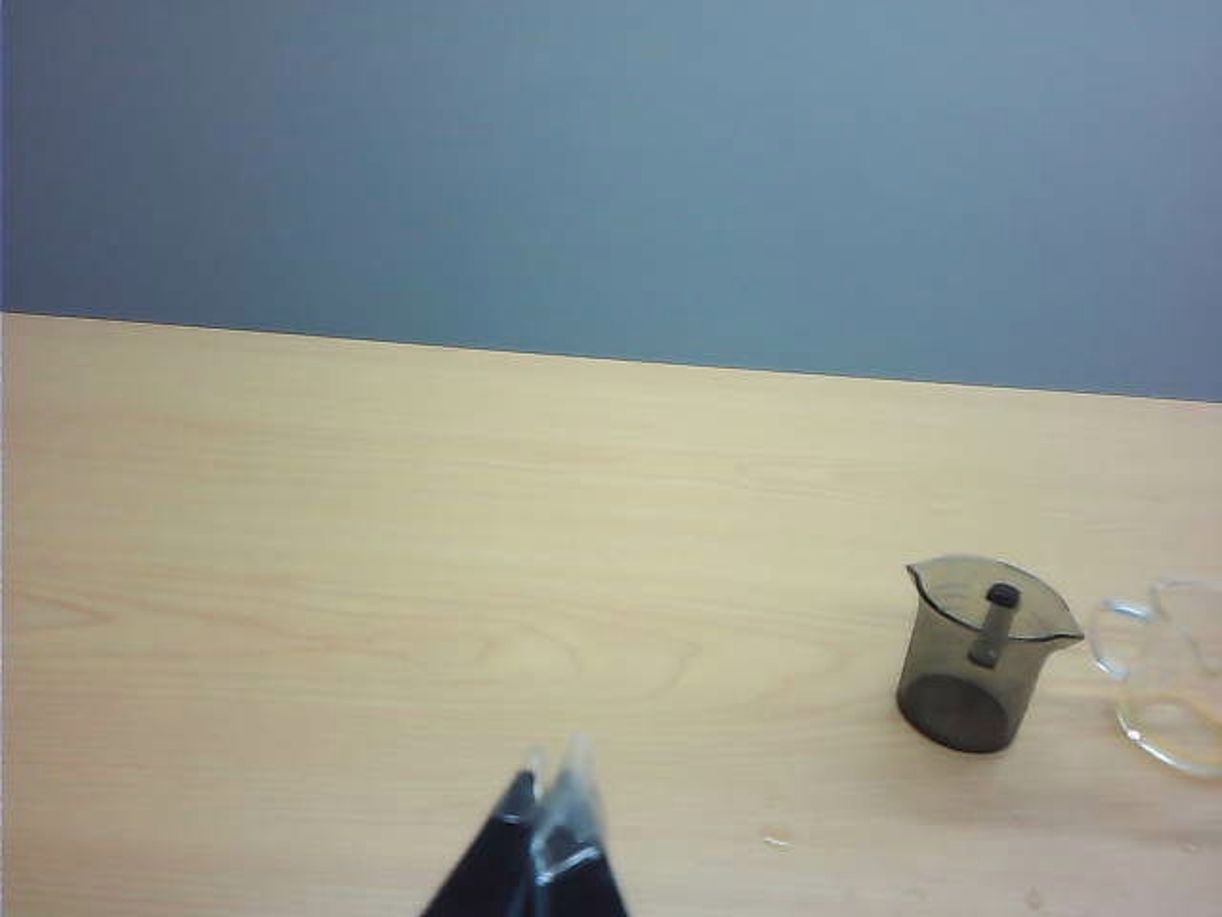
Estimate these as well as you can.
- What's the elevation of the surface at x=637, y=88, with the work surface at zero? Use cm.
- The surface at x=637, y=88 is 21.1 cm above the work surface.
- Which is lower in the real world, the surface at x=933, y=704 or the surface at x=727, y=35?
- The one that's lower is the surface at x=933, y=704.
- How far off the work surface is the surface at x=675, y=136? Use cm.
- The surface at x=675, y=136 is 18.1 cm above the work surface.
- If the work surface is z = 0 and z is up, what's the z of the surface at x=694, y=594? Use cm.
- The surface at x=694, y=594 is 0.0 cm above the work surface.
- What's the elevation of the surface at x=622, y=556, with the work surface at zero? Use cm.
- The surface at x=622, y=556 is 0.0 cm above the work surface.
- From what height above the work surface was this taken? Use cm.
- The camera is 25.7 cm above the work surface.
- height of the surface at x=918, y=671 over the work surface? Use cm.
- The surface at x=918, y=671 is 2.6 cm above the work surface.
